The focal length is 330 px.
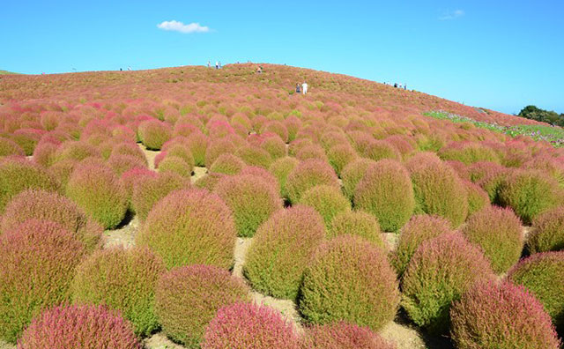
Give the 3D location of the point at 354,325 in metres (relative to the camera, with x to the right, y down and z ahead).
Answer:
(0.52, 1.08, 2.36)

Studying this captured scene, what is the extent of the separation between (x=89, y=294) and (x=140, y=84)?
31319 mm

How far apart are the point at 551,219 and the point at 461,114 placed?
86.4ft

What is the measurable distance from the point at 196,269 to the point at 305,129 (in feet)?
28.0

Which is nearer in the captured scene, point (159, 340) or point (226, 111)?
point (159, 340)

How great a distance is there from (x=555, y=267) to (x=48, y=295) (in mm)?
4504

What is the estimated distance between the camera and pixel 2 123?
10445mm

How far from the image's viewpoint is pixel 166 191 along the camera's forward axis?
15.8ft

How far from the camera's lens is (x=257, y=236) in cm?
370

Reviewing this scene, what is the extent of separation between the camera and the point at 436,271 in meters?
3.12

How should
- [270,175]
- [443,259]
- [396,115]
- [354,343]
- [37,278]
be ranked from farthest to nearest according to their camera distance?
[396,115] → [270,175] → [443,259] → [37,278] → [354,343]

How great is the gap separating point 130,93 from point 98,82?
44.2ft

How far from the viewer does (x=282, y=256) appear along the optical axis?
3.46 metres

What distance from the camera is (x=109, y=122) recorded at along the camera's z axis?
11.0 m

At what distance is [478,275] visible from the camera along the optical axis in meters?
3.07

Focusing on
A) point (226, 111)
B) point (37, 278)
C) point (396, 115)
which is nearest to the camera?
point (37, 278)

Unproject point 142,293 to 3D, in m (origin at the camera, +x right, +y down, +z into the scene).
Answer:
(-1.17, 1.00, 2.78)

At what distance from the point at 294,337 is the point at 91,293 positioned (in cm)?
165

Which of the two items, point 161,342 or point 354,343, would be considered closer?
point 354,343

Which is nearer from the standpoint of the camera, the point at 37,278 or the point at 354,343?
the point at 354,343

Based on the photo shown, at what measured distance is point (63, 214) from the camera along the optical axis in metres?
3.62

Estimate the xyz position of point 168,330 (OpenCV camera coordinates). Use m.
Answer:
(-0.92, 1.27, 2.69)

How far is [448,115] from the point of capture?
24.0 metres
